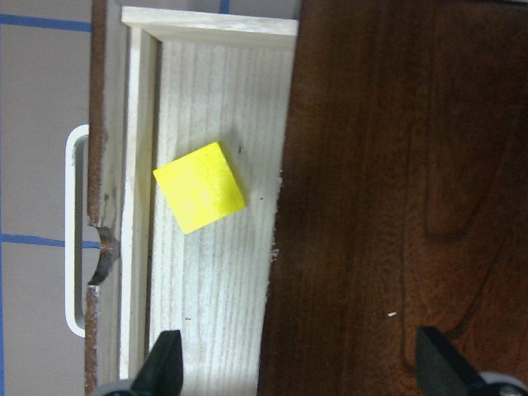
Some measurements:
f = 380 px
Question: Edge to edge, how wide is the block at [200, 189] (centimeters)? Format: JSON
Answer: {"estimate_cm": 5.5}

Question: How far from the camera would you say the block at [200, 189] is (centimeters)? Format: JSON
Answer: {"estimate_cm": 29.5}

